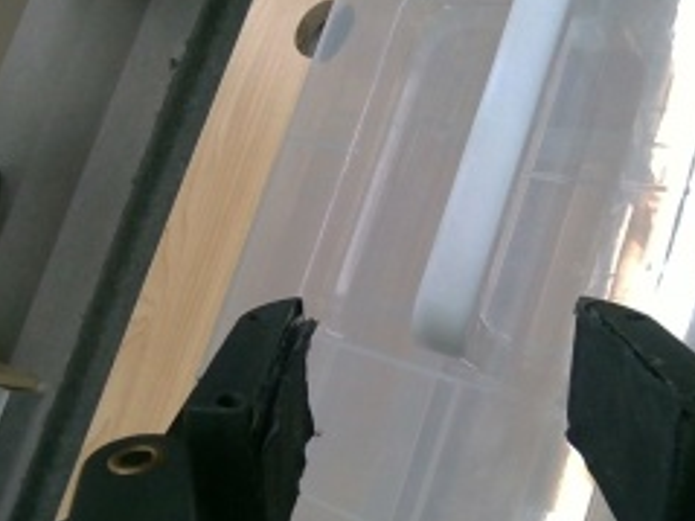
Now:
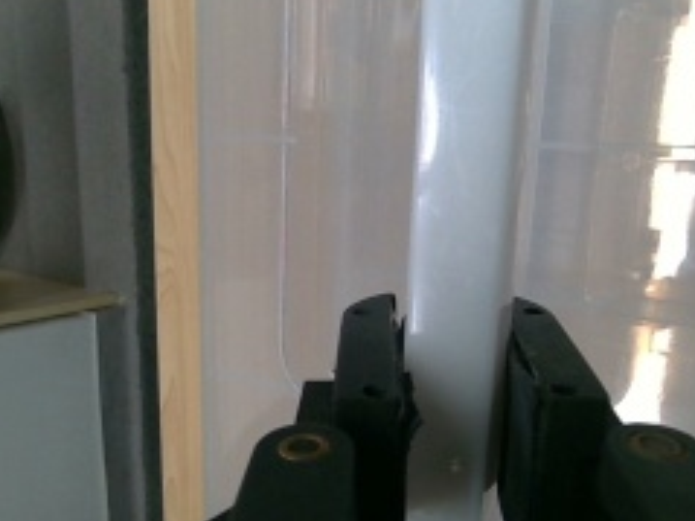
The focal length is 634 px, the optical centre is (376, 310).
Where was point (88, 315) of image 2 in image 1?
[1, 392]
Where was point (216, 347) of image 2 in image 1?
[164, 397]
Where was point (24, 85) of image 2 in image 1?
[32, 168]
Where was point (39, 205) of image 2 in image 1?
out of view
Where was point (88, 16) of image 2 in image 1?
[119, 130]
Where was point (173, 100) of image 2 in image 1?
[204, 179]
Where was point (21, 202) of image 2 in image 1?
out of view
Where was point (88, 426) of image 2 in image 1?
out of view
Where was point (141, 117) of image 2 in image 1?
[132, 225]
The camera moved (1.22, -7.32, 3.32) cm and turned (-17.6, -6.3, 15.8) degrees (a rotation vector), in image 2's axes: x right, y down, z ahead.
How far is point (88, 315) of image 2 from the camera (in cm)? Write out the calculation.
Same point in image 1: (1, 392)
Lens distortion: small
Corrected for the turn = (1, 392) rotated by (17.6, 6.3, -15.8) degrees = (101, 283)
Disparity in y = 283 - 315 = -32 px
Pixels from centre = 283 - 310 = -27 px
Depth = (focal length * move down - pixels from centre * move ahead) / disparity = (634 * (-7.32) - (-27) * 3.32) / (-32) = (-4640.88 - (-89.64)) / (-32) = -4551.24 / (-32) = 142.2 cm
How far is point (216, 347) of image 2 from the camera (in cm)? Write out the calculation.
Same point in image 1: (164, 397)
Lens distortion: small
Corrected for the turn = (164, 397) rotated by (17.6, 6.3, -15.8) degrees = (244, 247)
Disparity in y = 247 - 347 = -100 px
Pixels from centre = 247 - 310 = -63 px
Depth = (focal length * move down - pixels from centre * move ahead) / disparity = (634 * (-7.32) - (-63) * 3.32) / (-100) = (-4640.88 - (-209.16)) / (-100) = -4431.72 / (-100) = 44.3 cm
